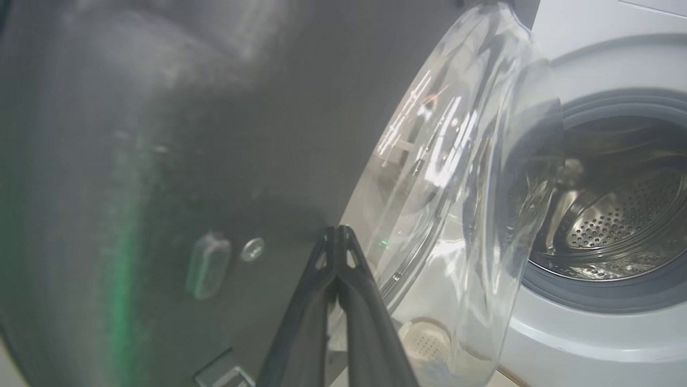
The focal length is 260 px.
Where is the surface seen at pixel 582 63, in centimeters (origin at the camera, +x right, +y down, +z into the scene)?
(29.7, -15.5, 31.5)

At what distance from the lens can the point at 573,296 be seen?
0.395 m

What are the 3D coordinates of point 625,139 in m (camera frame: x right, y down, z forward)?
(0.350, -0.061, 0.314)

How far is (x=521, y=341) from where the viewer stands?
456 millimetres

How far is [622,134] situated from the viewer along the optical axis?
12.32 inches

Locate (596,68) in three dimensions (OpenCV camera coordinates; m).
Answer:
(0.309, -0.147, 0.308)

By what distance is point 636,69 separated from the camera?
282mm

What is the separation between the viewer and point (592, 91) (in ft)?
1.046

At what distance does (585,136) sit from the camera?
0.337m

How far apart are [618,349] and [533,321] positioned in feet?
0.363

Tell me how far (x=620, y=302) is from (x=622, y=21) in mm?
370

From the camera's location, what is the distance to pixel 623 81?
0.296m

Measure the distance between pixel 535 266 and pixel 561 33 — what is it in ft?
1.117

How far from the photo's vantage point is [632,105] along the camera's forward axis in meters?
0.298

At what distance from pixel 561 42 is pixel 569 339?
43.9cm

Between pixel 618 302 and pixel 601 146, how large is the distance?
230 millimetres

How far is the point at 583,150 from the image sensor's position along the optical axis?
1.133ft
